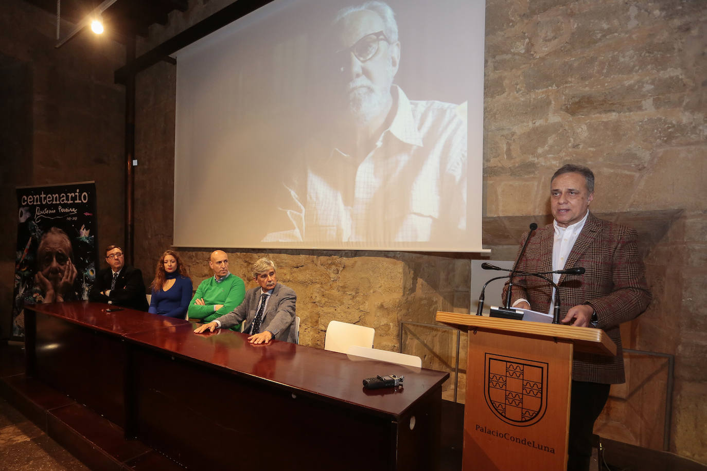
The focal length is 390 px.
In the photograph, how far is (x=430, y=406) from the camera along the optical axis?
171cm

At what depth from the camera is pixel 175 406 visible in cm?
221

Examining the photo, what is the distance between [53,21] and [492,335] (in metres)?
7.41

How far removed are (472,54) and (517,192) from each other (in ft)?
3.69

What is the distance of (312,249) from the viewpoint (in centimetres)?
412

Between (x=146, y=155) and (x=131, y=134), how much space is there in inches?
19.5

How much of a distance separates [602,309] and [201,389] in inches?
76.8

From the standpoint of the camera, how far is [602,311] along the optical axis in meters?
1.61

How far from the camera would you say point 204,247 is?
5309mm

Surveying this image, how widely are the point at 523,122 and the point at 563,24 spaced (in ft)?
2.24

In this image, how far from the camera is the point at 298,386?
1.67 m

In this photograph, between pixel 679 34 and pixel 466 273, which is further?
pixel 466 273

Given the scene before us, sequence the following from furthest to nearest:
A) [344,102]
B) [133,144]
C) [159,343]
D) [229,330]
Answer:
[133,144] → [344,102] → [229,330] → [159,343]

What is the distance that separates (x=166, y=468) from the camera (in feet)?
6.97

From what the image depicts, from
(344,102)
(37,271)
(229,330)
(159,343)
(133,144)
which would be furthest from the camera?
(133,144)

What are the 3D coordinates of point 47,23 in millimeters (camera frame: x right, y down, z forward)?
(-4450, -3075, 5730)

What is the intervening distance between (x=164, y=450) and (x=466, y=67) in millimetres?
3326

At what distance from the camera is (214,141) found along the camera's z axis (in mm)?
5180

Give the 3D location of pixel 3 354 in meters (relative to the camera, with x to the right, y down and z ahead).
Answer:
(-4.15, 1.41, 4.68)

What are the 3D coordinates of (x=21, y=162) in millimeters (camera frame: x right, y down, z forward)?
(-4822, -1066, 5738)

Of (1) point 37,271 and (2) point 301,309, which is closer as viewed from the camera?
(2) point 301,309

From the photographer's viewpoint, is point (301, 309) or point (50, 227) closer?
point (301, 309)

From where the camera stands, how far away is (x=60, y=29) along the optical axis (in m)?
5.93
